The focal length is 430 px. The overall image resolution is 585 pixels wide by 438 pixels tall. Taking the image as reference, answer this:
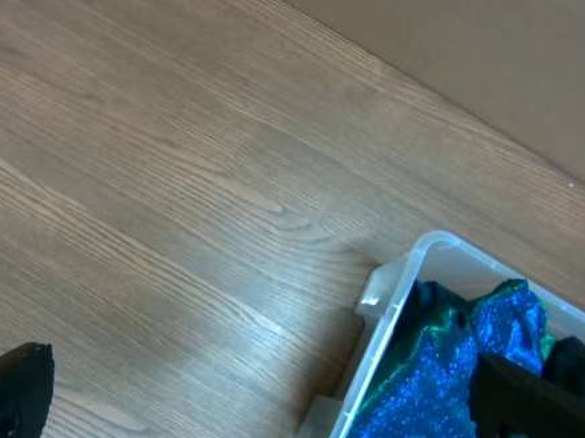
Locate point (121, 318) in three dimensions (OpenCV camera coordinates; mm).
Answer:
(-187, 109, 459)

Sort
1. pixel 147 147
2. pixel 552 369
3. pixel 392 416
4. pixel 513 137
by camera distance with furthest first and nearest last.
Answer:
pixel 513 137
pixel 147 147
pixel 552 369
pixel 392 416

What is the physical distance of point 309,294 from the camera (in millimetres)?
514

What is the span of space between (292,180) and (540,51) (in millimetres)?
307

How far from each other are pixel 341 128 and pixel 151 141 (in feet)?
0.794

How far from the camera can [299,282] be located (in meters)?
0.514

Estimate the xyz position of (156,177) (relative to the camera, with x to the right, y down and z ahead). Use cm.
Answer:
(-16.1, -4.9, 49.9)

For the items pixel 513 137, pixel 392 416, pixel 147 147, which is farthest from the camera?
pixel 513 137

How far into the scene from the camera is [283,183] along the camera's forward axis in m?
0.534

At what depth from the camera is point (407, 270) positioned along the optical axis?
15.93 inches

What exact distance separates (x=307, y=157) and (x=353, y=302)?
0.187 m

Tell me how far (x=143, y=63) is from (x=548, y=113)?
509mm

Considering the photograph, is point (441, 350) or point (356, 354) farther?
point (356, 354)

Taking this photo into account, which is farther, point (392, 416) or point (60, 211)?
point (60, 211)

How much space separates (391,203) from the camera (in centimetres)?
56.3

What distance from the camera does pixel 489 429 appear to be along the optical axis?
0.091 meters

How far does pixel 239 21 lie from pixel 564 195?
50.7cm

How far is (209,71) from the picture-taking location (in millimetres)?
542

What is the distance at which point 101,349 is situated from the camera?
449 millimetres

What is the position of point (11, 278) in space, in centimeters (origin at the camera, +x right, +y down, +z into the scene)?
(-30.3, 6.5, 44.1)

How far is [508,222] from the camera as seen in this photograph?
59.9 centimetres

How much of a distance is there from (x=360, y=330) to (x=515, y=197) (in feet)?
0.946
